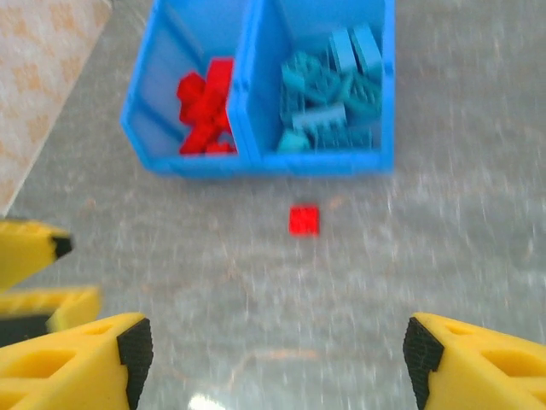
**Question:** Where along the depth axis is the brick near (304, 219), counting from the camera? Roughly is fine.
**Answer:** 381 mm

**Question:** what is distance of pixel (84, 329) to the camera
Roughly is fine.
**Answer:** 79 mm

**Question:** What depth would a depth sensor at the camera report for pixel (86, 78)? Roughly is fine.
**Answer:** 619 mm

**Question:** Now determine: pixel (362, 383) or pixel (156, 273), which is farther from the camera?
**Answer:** pixel (156, 273)

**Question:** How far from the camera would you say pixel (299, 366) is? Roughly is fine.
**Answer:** 351 mm

